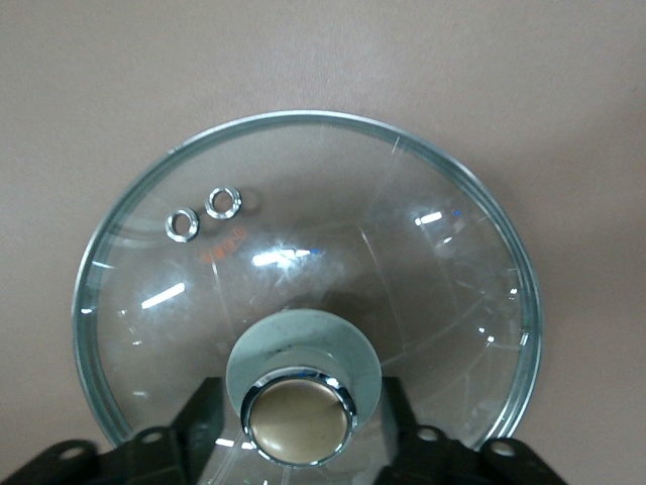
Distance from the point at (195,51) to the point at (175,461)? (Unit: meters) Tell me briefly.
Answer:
Around 0.164 m, point to point.
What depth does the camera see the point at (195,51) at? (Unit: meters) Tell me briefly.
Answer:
0.176 m.
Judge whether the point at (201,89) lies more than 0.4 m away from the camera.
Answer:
nope
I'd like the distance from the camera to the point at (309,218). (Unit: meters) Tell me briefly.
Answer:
The camera is 0.193 m from the point at (309,218).
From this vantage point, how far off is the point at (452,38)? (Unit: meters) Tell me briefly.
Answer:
Close to 0.176 m.
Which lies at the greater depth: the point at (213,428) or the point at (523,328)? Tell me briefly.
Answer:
The point at (523,328), I'd say.
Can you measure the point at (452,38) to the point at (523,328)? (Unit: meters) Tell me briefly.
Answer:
Roughly 0.148 m.
